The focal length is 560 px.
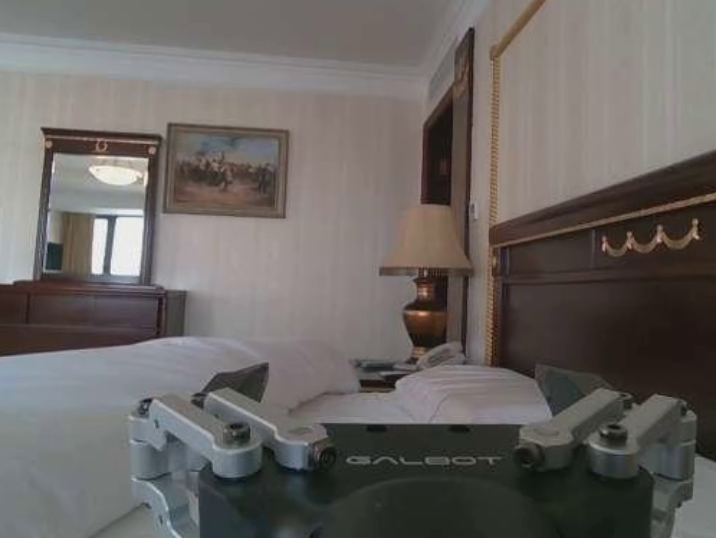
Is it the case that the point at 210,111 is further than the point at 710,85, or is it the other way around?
the point at 210,111

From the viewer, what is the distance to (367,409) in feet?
5.373

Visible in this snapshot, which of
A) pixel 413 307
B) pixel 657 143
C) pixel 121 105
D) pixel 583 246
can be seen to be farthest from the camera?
pixel 121 105

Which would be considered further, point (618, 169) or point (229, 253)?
point (229, 253)

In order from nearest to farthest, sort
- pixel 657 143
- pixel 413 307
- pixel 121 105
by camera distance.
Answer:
pixel 657 143, pixel 413 307, pixel 121 105

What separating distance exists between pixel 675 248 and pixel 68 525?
3.549 feet

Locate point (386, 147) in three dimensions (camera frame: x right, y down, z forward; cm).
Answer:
(19.2, -82.3, 378.5)

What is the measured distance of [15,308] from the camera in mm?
3122

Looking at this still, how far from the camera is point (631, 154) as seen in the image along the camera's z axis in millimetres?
1283

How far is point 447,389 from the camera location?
1432 mm

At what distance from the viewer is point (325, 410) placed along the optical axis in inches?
62.74

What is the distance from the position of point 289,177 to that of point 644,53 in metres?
2.718

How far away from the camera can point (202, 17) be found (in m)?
3.195

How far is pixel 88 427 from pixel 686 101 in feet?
3.974

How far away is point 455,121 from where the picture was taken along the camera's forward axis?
113.05 inches

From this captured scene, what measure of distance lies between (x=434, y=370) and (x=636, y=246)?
771 mm

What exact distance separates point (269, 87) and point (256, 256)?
44.67 inches

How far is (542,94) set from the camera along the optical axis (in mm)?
1831

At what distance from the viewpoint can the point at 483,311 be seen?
234.6 centimetres

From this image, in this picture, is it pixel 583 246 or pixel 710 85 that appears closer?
pixel 710 85

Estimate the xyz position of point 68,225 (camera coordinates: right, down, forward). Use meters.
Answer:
(-1.808, -0.276, 3.560)

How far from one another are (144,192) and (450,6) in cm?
217.2

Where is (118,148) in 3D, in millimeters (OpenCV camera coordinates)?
(-1514, -762, 3583)
